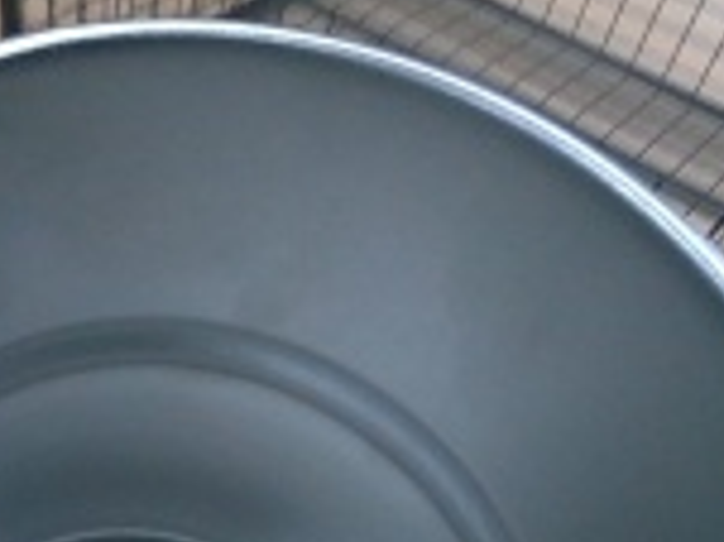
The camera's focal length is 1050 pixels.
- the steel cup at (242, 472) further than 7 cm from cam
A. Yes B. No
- A
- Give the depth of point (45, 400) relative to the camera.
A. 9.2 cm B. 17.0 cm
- A
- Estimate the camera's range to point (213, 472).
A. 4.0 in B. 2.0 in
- A
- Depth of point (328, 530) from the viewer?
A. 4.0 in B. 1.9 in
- A
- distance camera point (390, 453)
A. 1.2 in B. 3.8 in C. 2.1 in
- B
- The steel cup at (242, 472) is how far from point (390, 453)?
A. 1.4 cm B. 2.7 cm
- A
